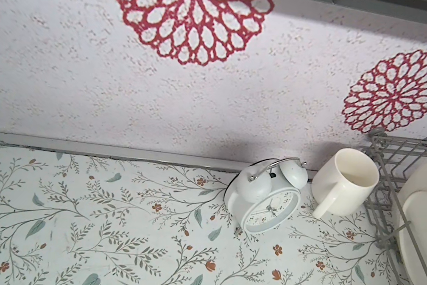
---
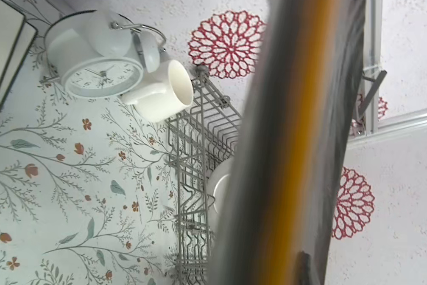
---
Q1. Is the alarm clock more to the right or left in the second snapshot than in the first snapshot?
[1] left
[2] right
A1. 1

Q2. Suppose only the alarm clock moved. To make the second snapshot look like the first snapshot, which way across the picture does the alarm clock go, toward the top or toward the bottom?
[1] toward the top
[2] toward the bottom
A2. 2

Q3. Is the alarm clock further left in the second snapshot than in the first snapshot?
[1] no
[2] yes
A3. 2

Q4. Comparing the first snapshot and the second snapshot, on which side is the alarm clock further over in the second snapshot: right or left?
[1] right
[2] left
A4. 2

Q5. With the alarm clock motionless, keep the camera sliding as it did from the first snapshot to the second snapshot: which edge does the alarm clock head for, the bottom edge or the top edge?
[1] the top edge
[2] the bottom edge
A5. 1

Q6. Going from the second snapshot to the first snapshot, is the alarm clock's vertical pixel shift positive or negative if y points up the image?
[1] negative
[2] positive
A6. 1

